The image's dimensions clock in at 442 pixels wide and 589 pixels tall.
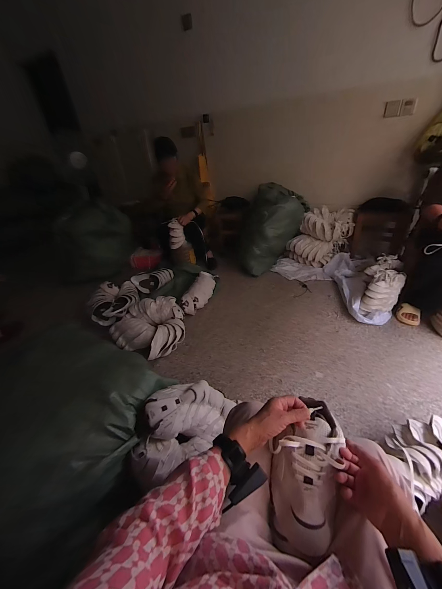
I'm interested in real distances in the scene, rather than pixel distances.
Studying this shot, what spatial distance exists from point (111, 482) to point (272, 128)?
8.590ft

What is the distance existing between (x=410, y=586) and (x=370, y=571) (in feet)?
0.348

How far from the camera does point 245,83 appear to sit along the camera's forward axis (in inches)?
78.21

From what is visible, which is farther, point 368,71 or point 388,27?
point 368,71

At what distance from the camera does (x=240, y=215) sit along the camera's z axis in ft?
6.851

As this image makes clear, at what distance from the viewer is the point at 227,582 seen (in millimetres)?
285

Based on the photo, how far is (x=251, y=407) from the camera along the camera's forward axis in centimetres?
57.4

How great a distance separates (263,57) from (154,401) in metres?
2.510

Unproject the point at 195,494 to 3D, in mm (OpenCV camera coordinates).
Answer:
(-36, 289, 351)

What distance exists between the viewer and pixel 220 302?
159.4 centimetres

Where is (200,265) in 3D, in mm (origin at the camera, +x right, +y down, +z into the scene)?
(-161, -231, 1915)

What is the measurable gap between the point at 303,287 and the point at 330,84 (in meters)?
1.561

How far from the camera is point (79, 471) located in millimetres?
627

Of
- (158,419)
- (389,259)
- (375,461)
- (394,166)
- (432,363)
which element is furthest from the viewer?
(394,166)

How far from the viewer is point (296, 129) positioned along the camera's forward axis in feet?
7.000

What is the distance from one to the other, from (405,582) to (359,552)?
0.374 feet

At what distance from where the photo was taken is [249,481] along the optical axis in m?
0.405

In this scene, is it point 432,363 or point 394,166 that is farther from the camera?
point 394,166

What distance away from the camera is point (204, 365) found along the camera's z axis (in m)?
1.196

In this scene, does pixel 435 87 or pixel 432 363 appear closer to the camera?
pixel 432 363

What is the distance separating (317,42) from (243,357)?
7.394 ft

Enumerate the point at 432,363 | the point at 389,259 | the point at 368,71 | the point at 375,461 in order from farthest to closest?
the point at 368,71, the point at 389,259, the point at 432,363, the point at 375,461

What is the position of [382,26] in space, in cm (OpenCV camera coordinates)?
(99.2, -165.0, 149.3)
